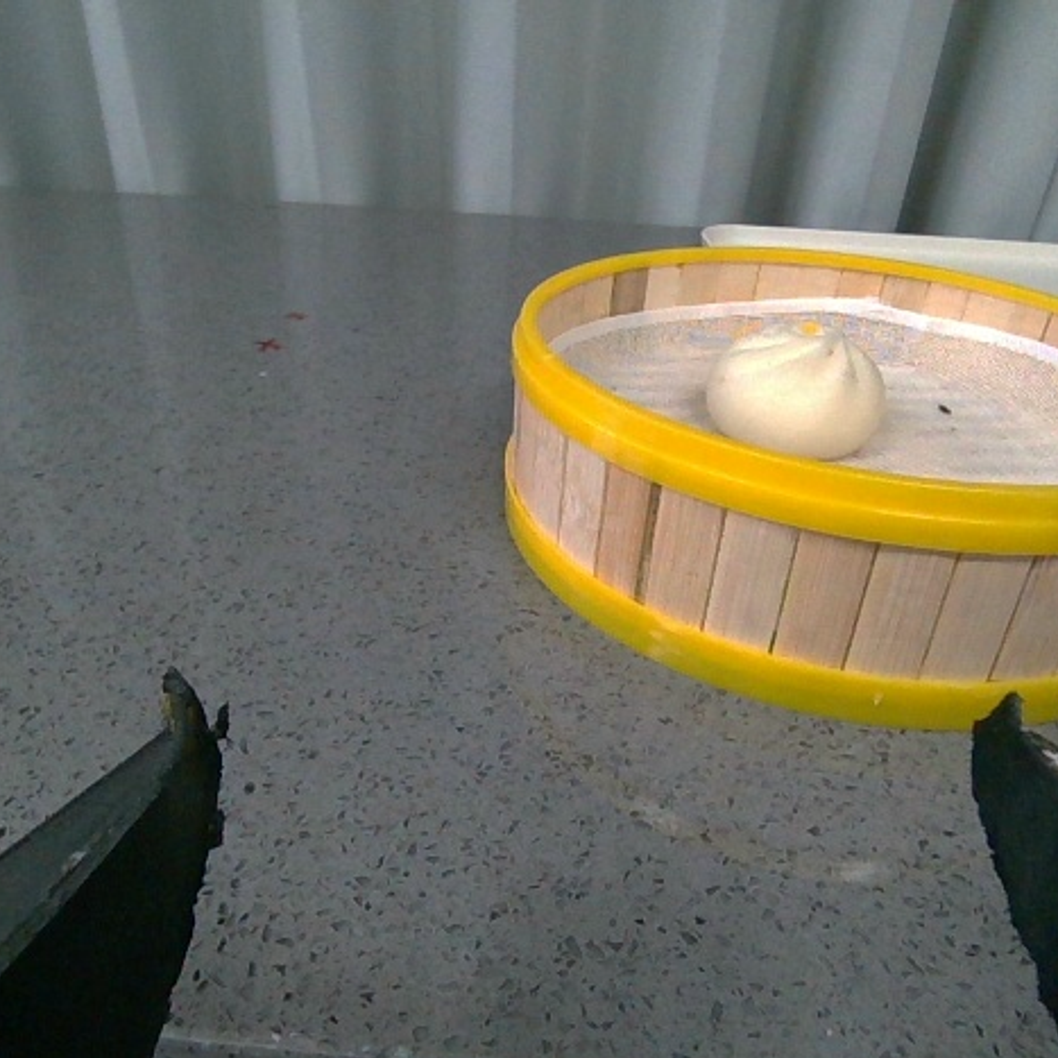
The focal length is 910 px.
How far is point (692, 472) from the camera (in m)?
0.21
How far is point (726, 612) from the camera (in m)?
0.22
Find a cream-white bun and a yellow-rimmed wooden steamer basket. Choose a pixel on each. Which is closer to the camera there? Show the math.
Cream-white bun: pixel (796, 393), depth ~ 28.0 cm
Yellow-rimmed wooden steamer basket: pixel (848, 590), depth ~ 20.8 cm
Depths: 20.8 < 28.0
Closer to the camera: yellow-rimmed wooden steamer basket
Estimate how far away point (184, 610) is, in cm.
25.4
